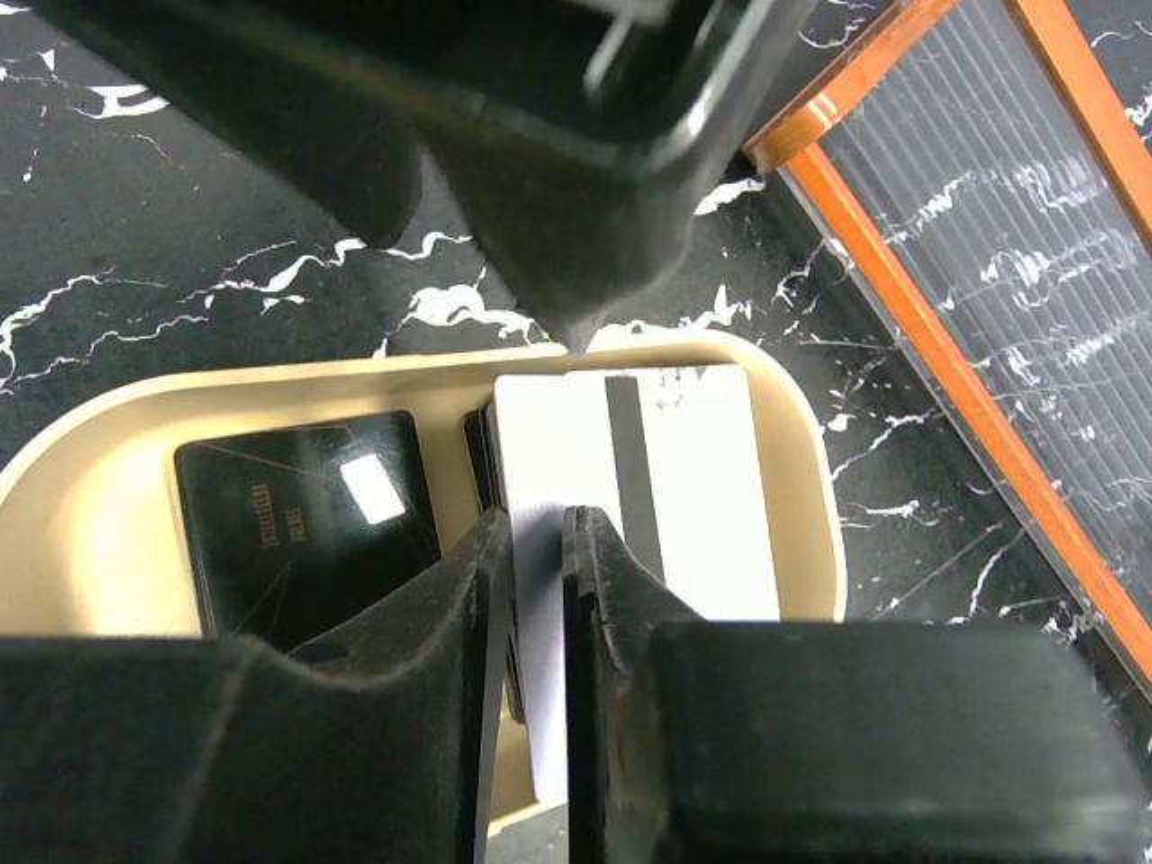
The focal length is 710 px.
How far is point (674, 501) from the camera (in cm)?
17.3
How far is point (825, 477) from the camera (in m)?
0.193
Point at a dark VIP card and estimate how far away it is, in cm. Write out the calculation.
Location: (310, 522)
Endpoints: (191, 555), (431, 513)
Size in pixels = √((431 - 191)² + (555 - 513)²) = 244 px
True size ≈ 5.5 cm
Distance from the camera = focal length · true size / size in pixels = 710 · 5.5 / 244 = 16.0 cm
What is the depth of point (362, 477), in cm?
17.4
